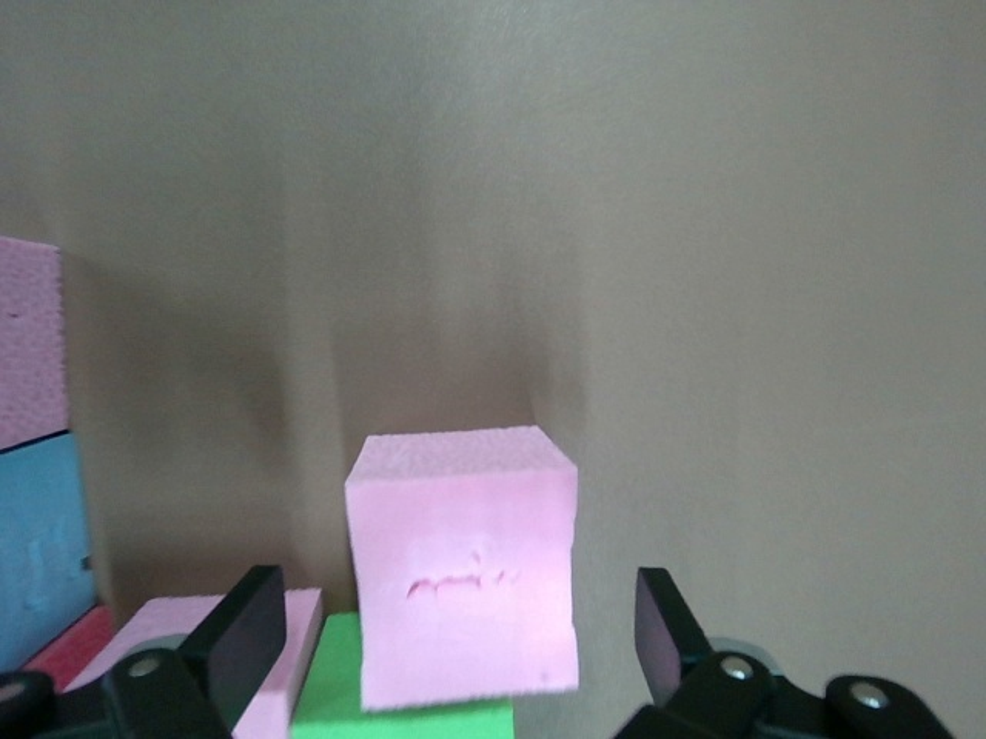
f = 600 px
Question: Which direction, right or left in the image, do you nudge the pink block located at x=459, y=514 to move it nearer the light blue block located at x=46, y=578?
Answer: left

Question: If a sheet slid horizontally across the camera's lens and covered the pink block located at x=459, y=514 before the light blue block located at x=46, y=578, which side did it come in from, left or right?
Answer: right

